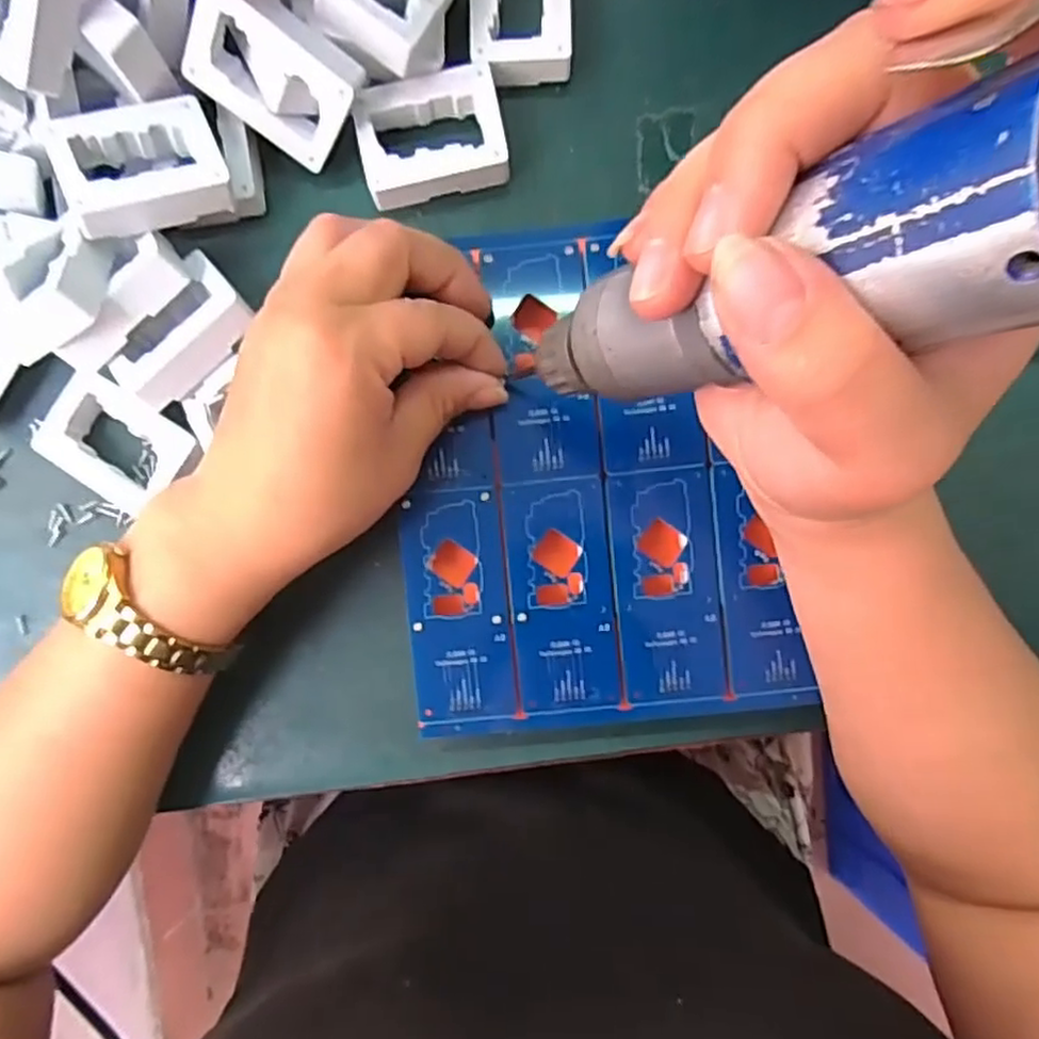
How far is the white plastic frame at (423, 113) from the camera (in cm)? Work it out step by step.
Edges: (359, 153), (502, 121)
Actual span ~ 5.8 cm
Span in pixels = sqrt((502 - 359)**2 + (153 - 121)**2) = 147 px
Focal length ~ 730 px
Depth = focal length * actual span / span in pixels = 730 * 5.8 / 147 = 28.8 cm
